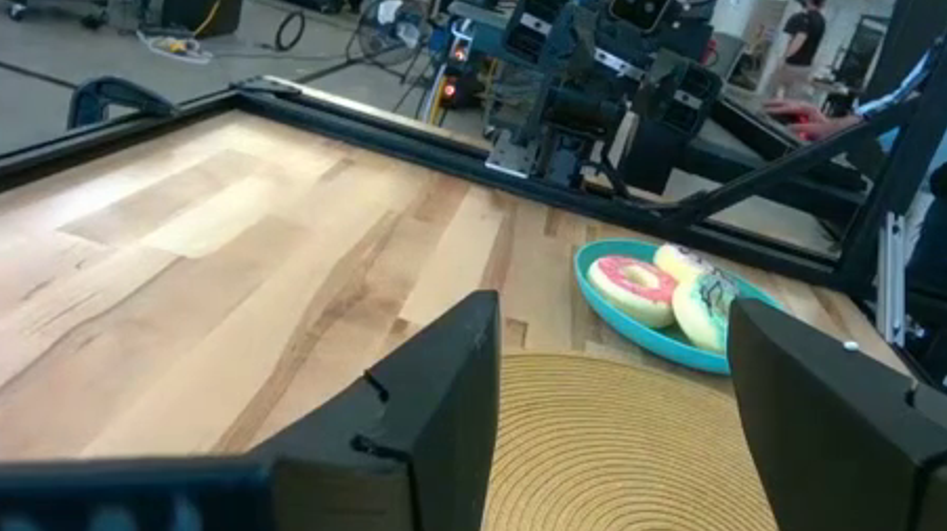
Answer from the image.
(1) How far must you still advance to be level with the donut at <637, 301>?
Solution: 352 millimeters
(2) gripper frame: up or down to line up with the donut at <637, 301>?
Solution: down
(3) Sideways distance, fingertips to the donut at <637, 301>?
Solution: right 44 millimeters
